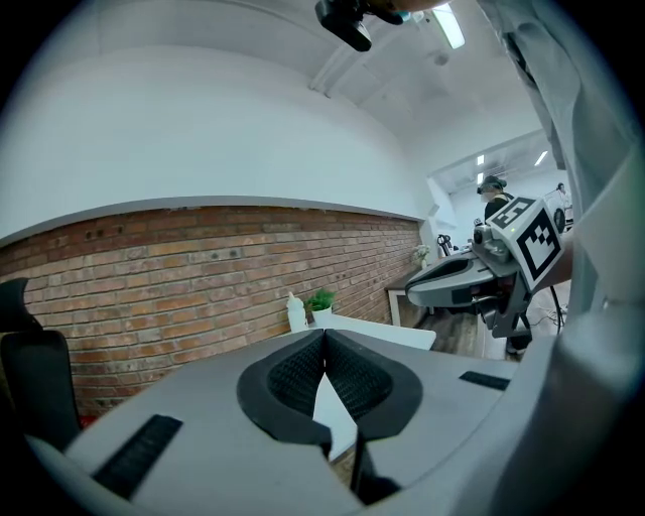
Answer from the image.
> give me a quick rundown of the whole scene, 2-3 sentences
Fisheye view of an indoor room with a brick lower wall, a white upper wall and a white table holding a small green plant. Black gripper fingers are in the foreground, with a dark chair on the left. On the right there's a device with black and white square markers, and a person in a dark cap farther back.
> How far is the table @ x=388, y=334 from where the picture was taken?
Around 55.9 cm
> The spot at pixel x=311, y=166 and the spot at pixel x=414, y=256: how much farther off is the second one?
Around 103.3 cm
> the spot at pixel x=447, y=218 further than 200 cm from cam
Yes
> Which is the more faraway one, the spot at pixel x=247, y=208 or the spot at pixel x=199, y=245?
The spot at pixel x=247, y=208
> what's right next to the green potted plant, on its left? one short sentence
A white bottle-like object is right next to the plant.
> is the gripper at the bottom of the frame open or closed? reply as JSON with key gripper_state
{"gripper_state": "open"}
